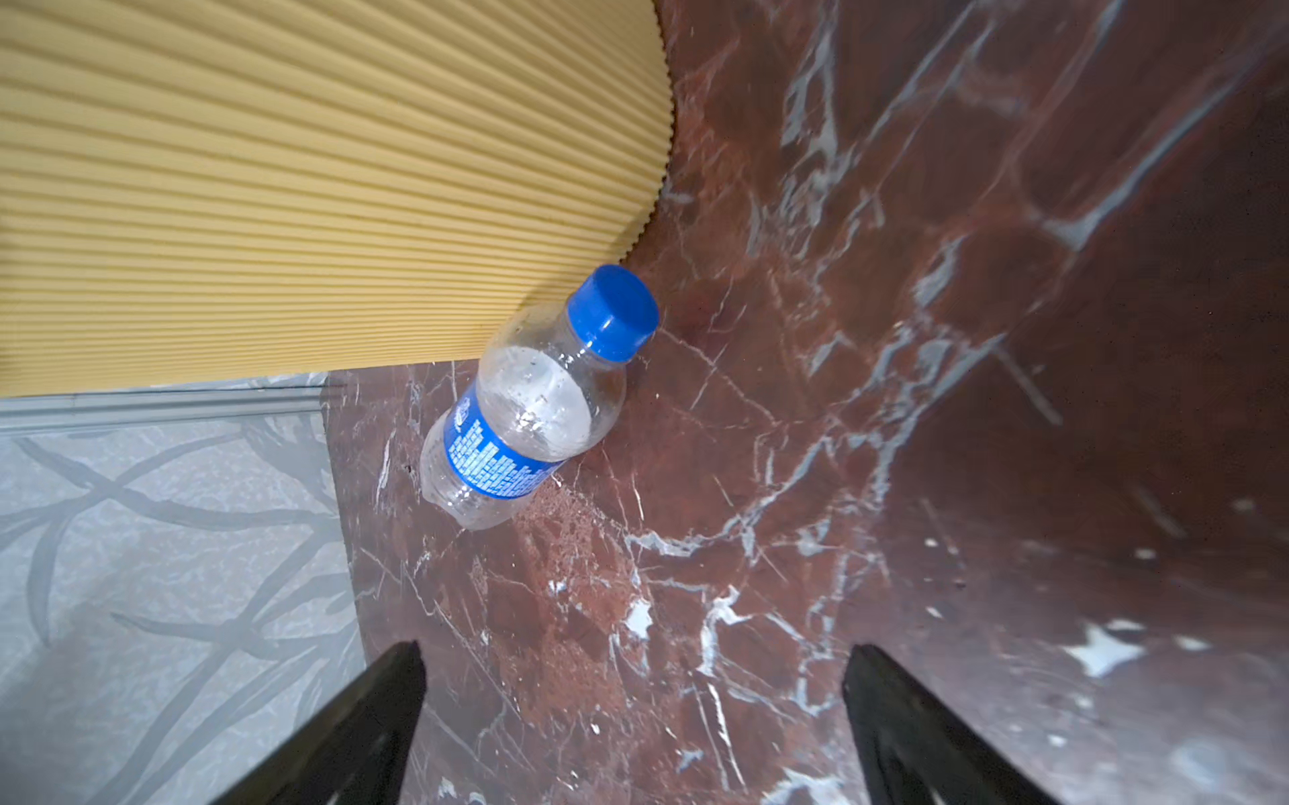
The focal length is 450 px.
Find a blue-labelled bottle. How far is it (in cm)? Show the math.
Pixel: (539, 406)
Opposite edges: (485, 352), (599, 440)
Span in pixels = √((599 − 485)² + (440 − 352)²) = 144 px
Actual span ≈ 5.7 cm
Depth = focal length × actual span ÷ span in pixels = 450 × 5.7 ÷ 144 = 17.8 cm
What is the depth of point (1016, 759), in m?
0.117
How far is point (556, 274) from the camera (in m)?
0.191
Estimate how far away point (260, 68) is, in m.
0.094
